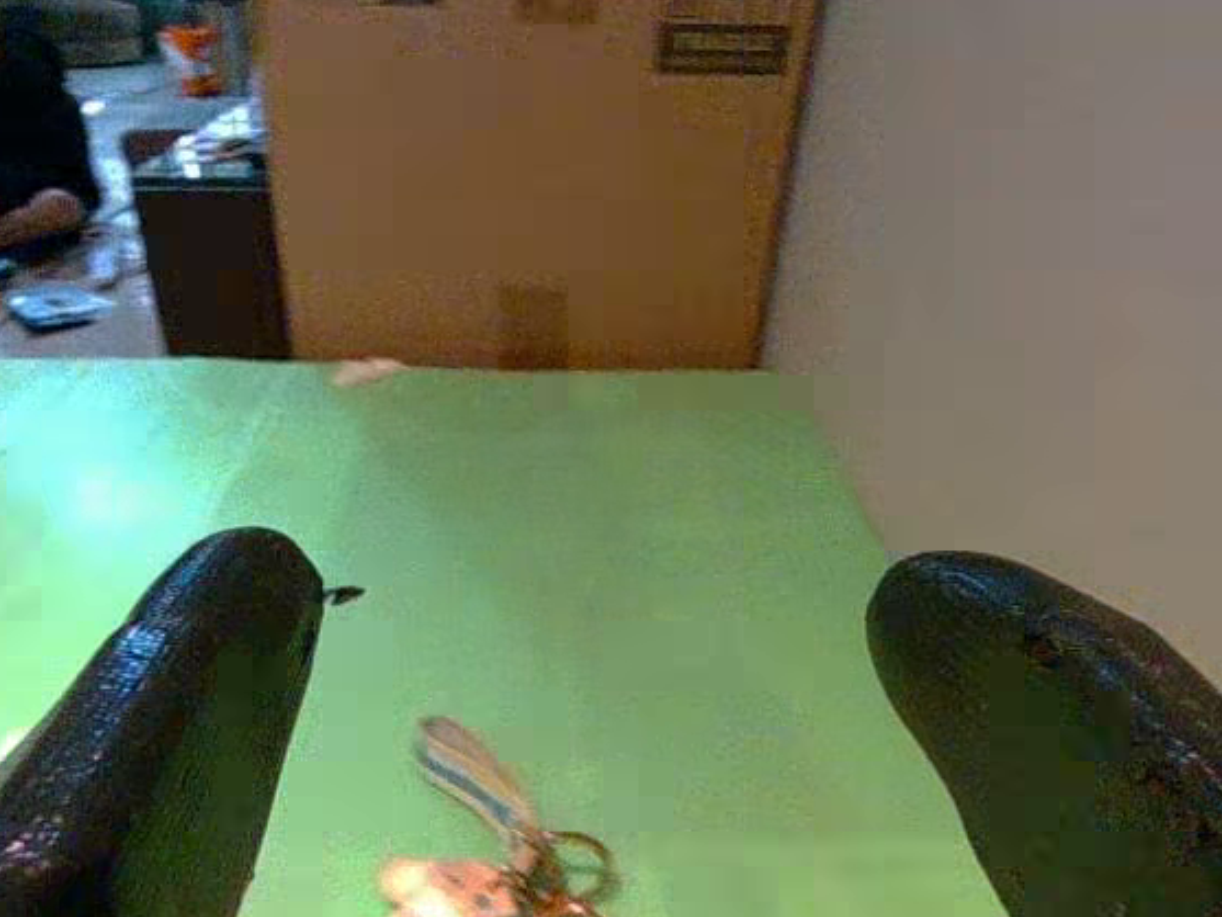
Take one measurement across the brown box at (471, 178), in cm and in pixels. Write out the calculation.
Real size: about 31.5 cm
Edges: (273, 178), (782, 178)
Size in the image = 782 - 273 = 509 px
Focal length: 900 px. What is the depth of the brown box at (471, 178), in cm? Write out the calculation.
Depth = focal length * real size / size in the image = 900 * 31.5 / 509 = 55.7 cm
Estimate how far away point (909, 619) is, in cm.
9.6
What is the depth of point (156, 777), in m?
0.063
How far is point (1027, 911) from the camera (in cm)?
8.0
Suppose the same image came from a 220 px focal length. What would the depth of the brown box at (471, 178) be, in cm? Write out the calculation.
Depth = focal length * real size / size in the image = 220 * 31.5 / 509 = 13.6 cm
